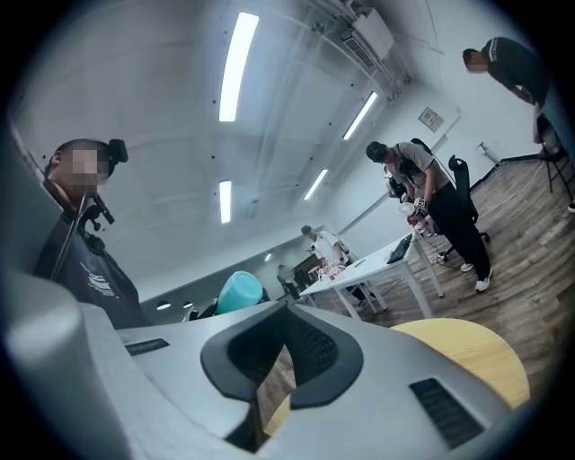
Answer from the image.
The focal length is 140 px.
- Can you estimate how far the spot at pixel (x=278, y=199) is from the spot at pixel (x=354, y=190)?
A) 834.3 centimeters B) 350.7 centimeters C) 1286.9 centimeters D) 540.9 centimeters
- B
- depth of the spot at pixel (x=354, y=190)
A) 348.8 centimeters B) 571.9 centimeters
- B
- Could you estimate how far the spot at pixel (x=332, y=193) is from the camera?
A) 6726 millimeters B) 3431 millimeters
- A
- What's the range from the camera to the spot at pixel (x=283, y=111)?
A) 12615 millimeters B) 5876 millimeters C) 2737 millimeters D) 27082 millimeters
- C
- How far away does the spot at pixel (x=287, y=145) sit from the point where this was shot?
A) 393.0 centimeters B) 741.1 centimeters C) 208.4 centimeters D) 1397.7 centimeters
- A
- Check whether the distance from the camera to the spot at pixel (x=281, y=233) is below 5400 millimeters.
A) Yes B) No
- B
